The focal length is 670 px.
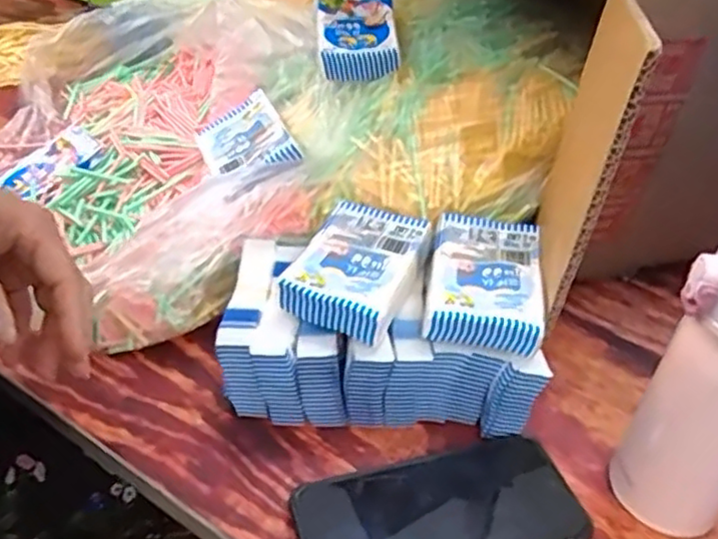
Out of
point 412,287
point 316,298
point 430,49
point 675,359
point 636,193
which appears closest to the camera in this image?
point 675,359

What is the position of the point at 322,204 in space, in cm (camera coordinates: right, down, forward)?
(-2.7, -4.8, 49.7)

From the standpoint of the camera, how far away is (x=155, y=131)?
0.636 metres

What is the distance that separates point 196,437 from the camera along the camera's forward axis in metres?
0.430

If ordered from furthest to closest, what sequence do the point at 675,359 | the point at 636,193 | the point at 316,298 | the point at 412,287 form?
the point at 636,193 → the point at 412,287 → the point at 316,298 → the point at 675,359

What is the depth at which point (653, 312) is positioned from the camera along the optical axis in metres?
0.564

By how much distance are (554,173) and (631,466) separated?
0.195m

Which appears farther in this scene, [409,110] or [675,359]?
[409,110]

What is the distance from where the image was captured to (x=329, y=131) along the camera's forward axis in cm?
51.8

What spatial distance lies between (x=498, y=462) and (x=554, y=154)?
0.222 m

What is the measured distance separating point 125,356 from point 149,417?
0.058 meters

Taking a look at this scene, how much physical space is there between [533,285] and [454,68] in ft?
0.737

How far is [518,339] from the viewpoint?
1.328 ft

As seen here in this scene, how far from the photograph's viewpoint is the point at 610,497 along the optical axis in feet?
1.379

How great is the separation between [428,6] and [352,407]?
408 millimetres

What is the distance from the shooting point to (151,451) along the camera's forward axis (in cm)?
42.1

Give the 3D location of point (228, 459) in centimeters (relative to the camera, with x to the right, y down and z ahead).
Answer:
(-8.1, 11.8, 42.0)

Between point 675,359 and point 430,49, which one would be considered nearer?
point 675,359

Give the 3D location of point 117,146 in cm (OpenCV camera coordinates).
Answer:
(-22.0, -11.2, 61.6)

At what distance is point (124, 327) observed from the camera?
48.1cm

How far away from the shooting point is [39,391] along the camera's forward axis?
44.7 centimetres

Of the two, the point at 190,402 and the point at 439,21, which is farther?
the point at 439,21

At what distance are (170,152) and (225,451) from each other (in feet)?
0.974
